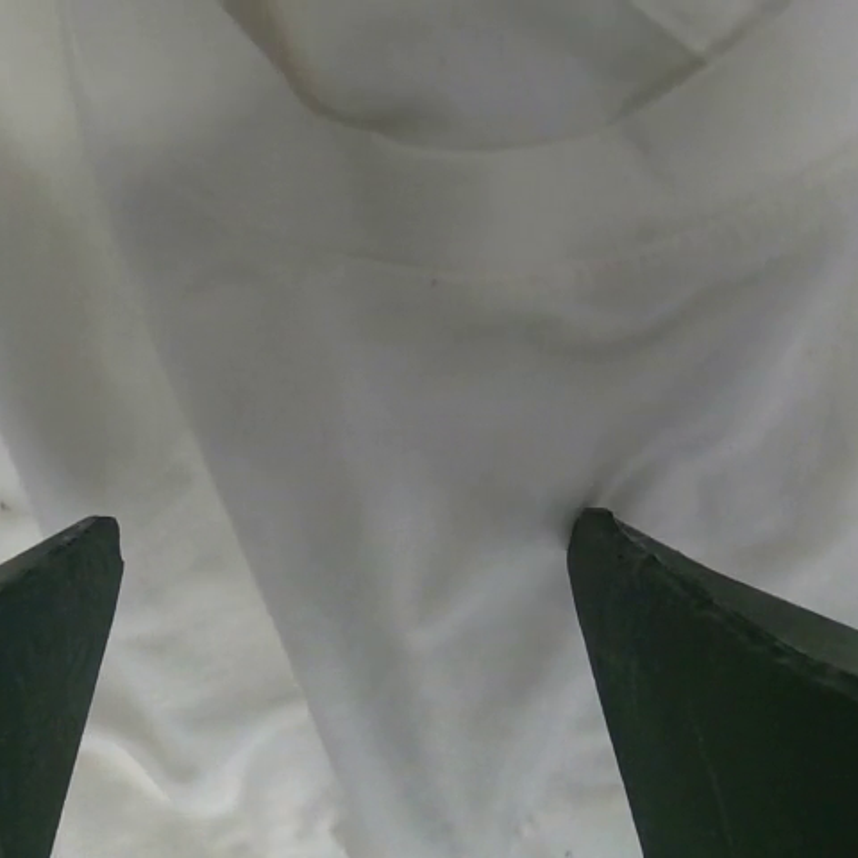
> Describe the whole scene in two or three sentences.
White or pale grey fabric, apparently a garment with a curved neckline at the top, fills most of the view. It has soft folds and wrinkles, and a long diagonal edge runs down the left side over more pale material. Two dark green-black gripper fingers reach in from the lower left and lower right, the right one close to or touching the cloth.
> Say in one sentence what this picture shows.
A close-up of wrinkled white cloth that looks like a garment with a curved neckline, with two dark gripper fingers at the lower corners.
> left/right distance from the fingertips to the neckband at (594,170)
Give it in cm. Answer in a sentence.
Taken left-right from the claw, the neckband at (594,170) is located 4.1 cm right.
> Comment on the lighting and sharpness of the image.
The light is dim and soft, and the image looks slightly blurry with low contrast across the fabric.
